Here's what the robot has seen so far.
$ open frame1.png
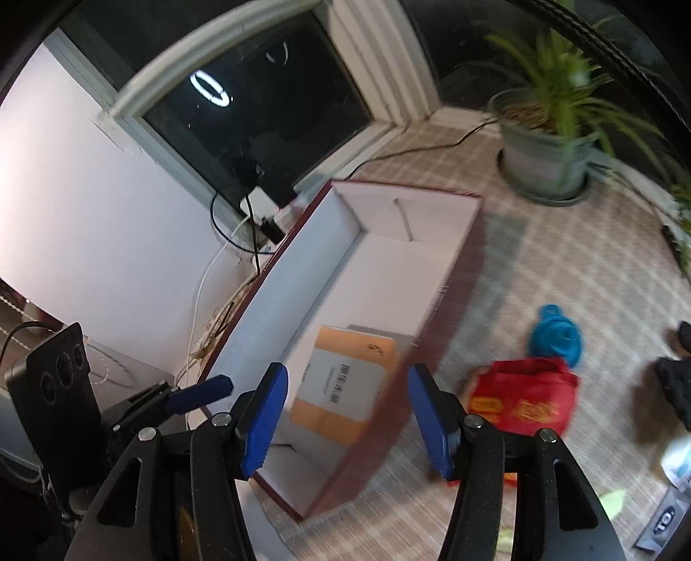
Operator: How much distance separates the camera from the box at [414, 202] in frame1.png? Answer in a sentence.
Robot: Seen from the camera, the box at [414, 202] in frame1.png lies at a depth of 26.4 centimeters.
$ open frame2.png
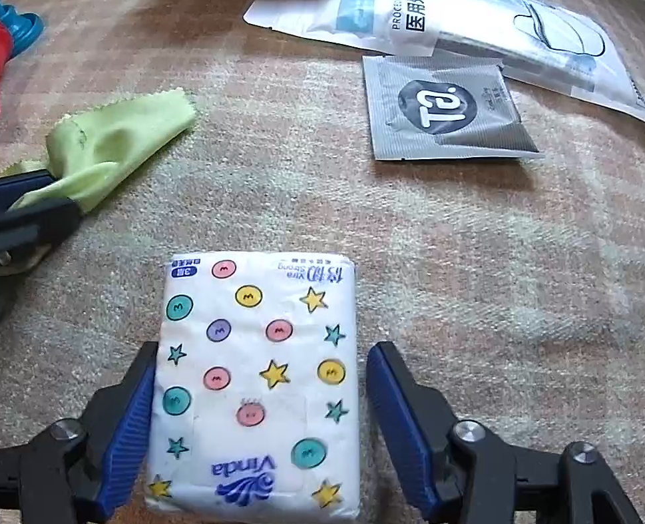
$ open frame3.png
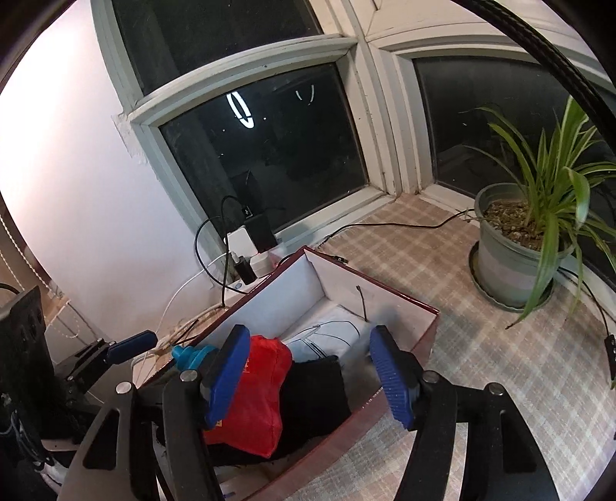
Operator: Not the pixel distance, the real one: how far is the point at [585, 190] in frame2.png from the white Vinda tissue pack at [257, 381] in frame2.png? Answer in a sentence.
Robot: In the real scene, the point at [585, 190] in frame2.png and the white Vinda tissue pack at [257, 381] in frame2.png are separated by 16.9 centimeters, point to point.
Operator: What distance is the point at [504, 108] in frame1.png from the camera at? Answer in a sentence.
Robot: The range from the camera to the point at [504, 108] in frame1.png is 24.8 centimeters.
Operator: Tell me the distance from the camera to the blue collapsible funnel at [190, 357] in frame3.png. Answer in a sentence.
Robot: In camera coordinates, the blue collapsible funnel at [190, 357] in frame3.png has a depth of 21.6 centimeters.
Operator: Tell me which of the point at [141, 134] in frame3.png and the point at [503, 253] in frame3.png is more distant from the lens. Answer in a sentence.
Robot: Checking the point at [141, 134] in frame3.png against the point at [503, 253] in frame3.png, the farther from the camera turns out to be the point at [141, 134] in frame3.png.
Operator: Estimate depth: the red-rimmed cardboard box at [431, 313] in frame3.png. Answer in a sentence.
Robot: From the lens, the red-rimmed cardboard box at [431, 313] in frame3.png is about 18.4 centimeters away.
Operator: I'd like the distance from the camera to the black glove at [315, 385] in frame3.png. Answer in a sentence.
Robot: The estimated depth of the black glove at [315, 385] in frame3.png from the camera is 19.1 centimeters.
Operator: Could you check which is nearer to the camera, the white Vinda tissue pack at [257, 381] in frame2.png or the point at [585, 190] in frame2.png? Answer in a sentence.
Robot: Checking the white Vinda tissue pack at [257, 381] in frame2.png against the point at [585, 190] in frame2.png, the one with less depth is the white Vinda tissue pack at [257, 381] in frame2.png.
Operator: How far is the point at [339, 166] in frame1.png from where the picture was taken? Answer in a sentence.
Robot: Looking through the camera, the point at [339, 166] in frame1.png is about 47.6 centimeters away.
